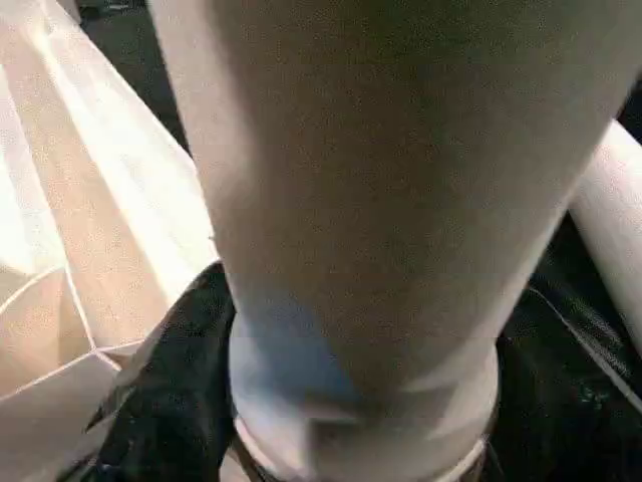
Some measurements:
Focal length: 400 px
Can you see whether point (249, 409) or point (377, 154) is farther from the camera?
point (249, 409)
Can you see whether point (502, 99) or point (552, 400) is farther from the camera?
point (552, 400)
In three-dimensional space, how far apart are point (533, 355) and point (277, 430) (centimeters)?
4.9
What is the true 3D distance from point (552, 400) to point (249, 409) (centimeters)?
5.4
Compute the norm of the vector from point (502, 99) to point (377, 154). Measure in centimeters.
1.2
